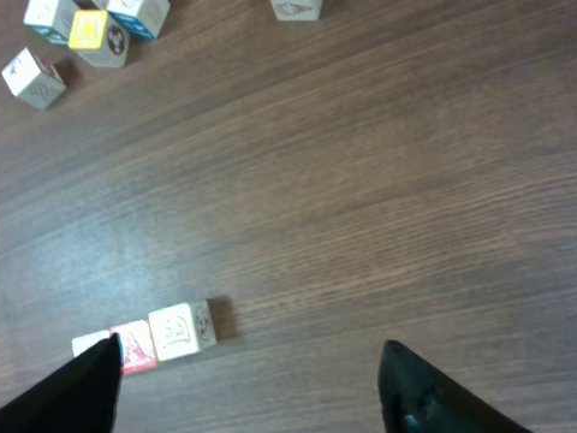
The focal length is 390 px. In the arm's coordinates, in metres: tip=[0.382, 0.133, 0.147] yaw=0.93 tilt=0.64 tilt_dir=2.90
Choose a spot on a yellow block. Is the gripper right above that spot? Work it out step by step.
Yellow block: pixel (87, 35)
Going straight down, the gripper lands at: (319, 308)
Gap right in the picture ≈ -0.164 m
Gap up in the picture ≈ 0.195 m
Picture right, in the arm's axes = (cos(yaw), sin(yaw)) = (cos(0.93), sin(0.93)) = (0.598, 0.802)
Picture up, in the arm's axes = (-sin(yaw), cos(yaw)) = (-0.802, 0.598)
Move = gap right × picture right + gap up × picture up = -0.164 × (0.598, 0.802) + 0.195 × (-0.802, 0.598) = (-0.254, -0.015) m
Target = tip + move = (0.382, 0.133) + (-0.254, -0.015) = (0.128, 0.118) m
Length of the move = √((-0.254)² + (-0.015)²) = 0.254 m
Lined up (within 0.02 m)? 0.254 ≥ 0.02, so no
